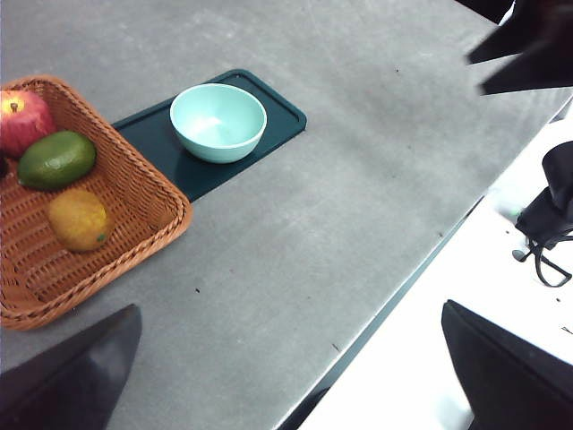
the wicker basket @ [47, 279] left/right of gripper:
Left.
the green fruit @ [60, 157] left/right of gripper:
Left.
approach-axis distance from the jaw tips to the green fruit @ [60, 157]:
0.327 m.
the wicker basket offset from the jaw tips along pointing direction:
0.255 m.
